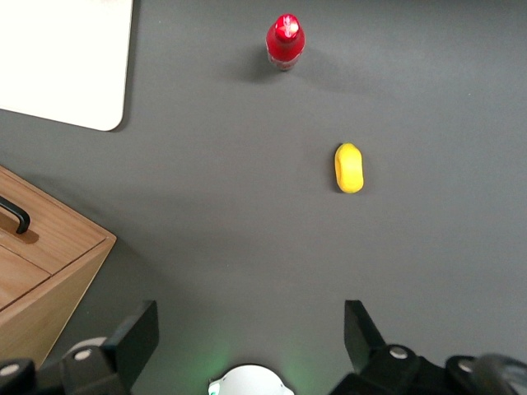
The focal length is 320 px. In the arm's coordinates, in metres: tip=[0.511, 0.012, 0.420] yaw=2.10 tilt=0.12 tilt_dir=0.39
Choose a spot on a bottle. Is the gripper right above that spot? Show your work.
Bottle: pixel (286, 39)
Going straight down, the gripper lands at: (266, 168)
Offset right in the picture ≈ 0.028 m
Offset up in the picture ≈ 0.173 m
Picture right, in the arm's axes = (cos(yaw), sin(yaw)) = (cos(2.10), sin(2.10)) = (-0.505, 0.863)
Picture up, in the arm's axes = (-sin(yaw), cos(yaw)) = (-0.863, -0.505)
Move = offset right · picture right + offset up · picture up = 0.028 · (-0.505, 0.863) + 0.173 · (-0.863, -0.505) = (-0.163, -0.063) m
Target = tip + move = (0.511, 0.012) + (-0.163, -0.063) = (0.348, -0.051) m
Length of the move = √((-0.163)² + (-0.063)²) = 0.175 m
Lined up (within 0.02 m)? 0.175 ≥ 0.02, so no
